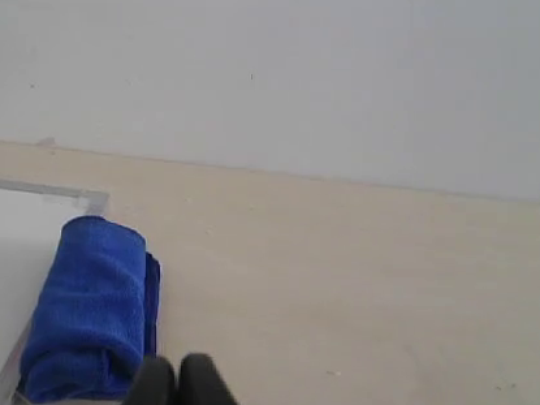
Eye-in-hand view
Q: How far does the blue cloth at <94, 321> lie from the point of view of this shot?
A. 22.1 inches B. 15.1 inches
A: B
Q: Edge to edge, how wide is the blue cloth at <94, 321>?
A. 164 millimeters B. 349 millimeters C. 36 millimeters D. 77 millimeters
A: D
